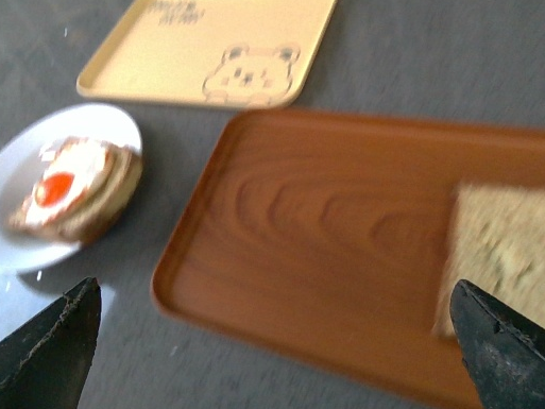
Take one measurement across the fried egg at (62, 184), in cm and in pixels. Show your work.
Physical size: about 10.0 cm
Endpoints: (25, 222), (103, 144)
Apparent size = sqrt((103 - 25)^2 + (222 - 144)^2) = 110 px
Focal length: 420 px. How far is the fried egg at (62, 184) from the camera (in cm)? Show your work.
Depth = focal length * physical size / apparent size = 420 * 10.0 / 110 = 38.2 cm
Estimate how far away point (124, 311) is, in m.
0.35
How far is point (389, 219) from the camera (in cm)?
33.0
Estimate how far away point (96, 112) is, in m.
0.47
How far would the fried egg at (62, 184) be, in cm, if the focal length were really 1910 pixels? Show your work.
Depth = focal length * physical size / apparent size = 1910 * 10.0 / 110 = 173.6 cm
